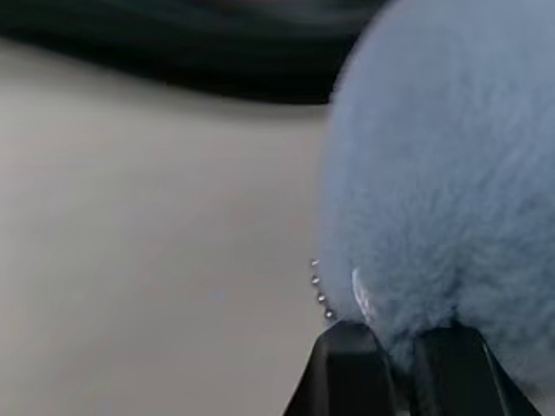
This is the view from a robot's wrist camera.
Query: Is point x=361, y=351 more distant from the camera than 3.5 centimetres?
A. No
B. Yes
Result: B. Yes
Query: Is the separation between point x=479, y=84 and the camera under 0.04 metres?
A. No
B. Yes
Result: A. No
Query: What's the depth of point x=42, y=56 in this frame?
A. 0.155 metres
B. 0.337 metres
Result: A. 0.155 metres
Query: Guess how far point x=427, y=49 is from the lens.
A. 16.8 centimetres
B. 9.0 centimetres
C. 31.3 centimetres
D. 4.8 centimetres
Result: B. 9.0 centimetres
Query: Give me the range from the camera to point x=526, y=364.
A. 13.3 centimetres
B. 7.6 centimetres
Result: B. 7.6 centimetres
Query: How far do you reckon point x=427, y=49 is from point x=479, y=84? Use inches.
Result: 0.4 inches
